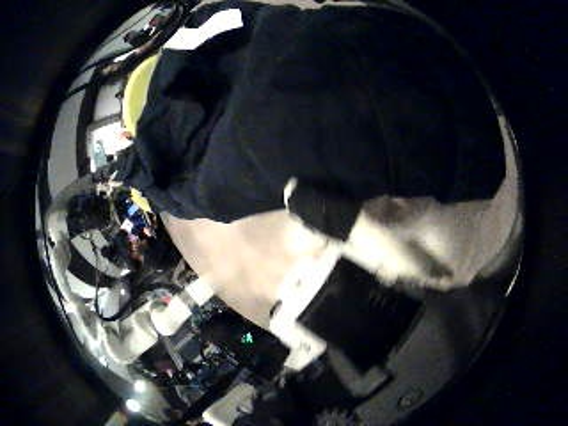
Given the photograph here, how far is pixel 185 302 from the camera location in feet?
1.211

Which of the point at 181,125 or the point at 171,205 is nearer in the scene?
the point at 181,125

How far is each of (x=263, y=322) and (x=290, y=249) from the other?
0.278 meters

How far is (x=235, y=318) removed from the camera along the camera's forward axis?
47.0 centimetres

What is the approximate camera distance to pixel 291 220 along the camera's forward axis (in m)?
0.109

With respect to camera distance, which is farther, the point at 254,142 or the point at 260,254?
the point at 260,254

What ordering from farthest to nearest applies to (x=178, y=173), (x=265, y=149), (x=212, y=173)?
(x=178, y=173)
(x=212, y=173)
(x=265, y=149)

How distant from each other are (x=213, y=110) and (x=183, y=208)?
11.6 centimetres

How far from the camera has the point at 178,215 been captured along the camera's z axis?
158 millimetres

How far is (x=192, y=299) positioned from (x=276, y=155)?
594mm

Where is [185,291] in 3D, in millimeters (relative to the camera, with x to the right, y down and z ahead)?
(-362, 318, 395)

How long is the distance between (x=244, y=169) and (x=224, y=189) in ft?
0.081

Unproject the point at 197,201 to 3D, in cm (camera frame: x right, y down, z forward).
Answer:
(-7.0, -0.7, 10.4)

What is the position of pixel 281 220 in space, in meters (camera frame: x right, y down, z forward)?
(0.002, 0.010, 0.115)

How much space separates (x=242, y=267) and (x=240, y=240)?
0.179 ft

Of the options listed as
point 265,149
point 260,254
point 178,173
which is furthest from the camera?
point 260,254

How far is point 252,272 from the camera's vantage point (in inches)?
6.92

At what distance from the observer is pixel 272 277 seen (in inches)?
6.19

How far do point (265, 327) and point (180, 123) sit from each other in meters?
0.438

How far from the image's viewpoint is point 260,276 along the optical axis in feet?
0.559

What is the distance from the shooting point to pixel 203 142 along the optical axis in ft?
0.333

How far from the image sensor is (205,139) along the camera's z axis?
0.100 meters

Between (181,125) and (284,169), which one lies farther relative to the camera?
(181,125)
